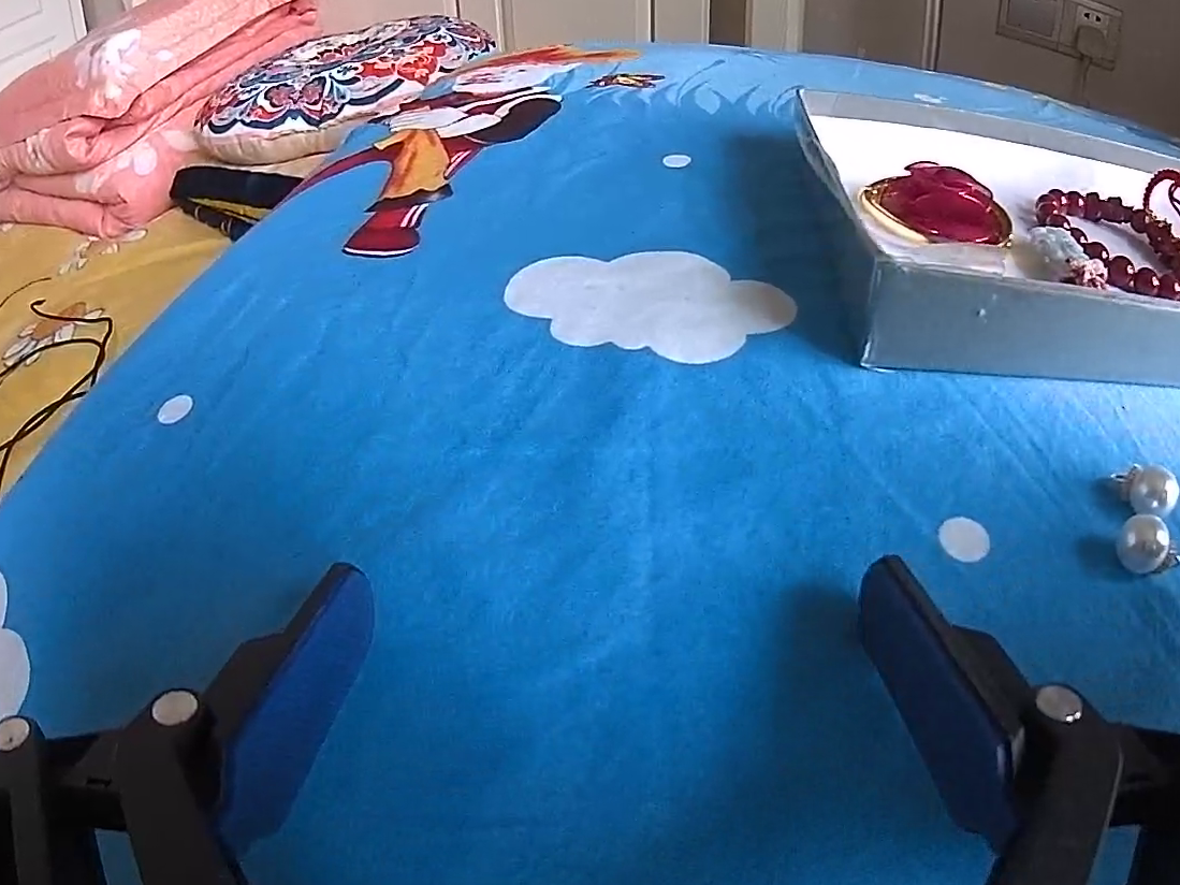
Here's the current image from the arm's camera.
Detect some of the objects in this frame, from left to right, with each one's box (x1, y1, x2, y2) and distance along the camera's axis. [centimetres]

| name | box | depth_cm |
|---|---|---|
| colorful patterned pillow | [195, 15, 496, 165] | 56.9 |
| pearl earring | [1112, 464, 1180, 517] | 12.1 |
| pearl earring | [1116, 513, 1180, 576] | 11.0 |

